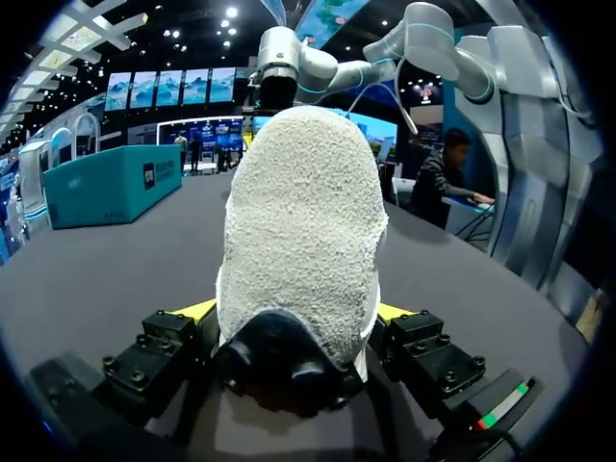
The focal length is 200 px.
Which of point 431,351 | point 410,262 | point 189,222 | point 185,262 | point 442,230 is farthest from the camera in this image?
point 442,230

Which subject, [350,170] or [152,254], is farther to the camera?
[152,254]

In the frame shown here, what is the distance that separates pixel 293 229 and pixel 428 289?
18.6 cm

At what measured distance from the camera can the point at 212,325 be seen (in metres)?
0.084

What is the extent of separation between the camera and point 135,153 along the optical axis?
10.46 inches

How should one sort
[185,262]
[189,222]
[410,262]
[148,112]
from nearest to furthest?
[185,262], [410,262], [189,222], [148,112]

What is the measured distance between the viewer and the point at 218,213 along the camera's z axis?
355mm

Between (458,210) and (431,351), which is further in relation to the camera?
(458,210)

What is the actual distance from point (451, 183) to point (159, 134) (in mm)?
5841

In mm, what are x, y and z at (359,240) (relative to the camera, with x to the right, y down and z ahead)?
(18, 3, 63)

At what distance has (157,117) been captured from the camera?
11.989 feet

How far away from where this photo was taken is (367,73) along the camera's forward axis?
501 millimetres

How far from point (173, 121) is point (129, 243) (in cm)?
550.7

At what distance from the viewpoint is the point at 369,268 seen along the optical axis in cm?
6.4

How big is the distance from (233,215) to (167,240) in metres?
0.233

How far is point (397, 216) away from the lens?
0.420 m

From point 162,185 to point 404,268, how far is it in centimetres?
54.1

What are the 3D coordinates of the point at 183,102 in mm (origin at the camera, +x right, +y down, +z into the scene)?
(-3009, -3261, 3781)

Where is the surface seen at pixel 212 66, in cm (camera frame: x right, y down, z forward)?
(-230.8, -423.1, 360.6)

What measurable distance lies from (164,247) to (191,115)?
18.003ft

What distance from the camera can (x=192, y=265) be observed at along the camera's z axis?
0.192 metres

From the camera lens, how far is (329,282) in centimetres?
6.1

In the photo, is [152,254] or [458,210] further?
[458,210]
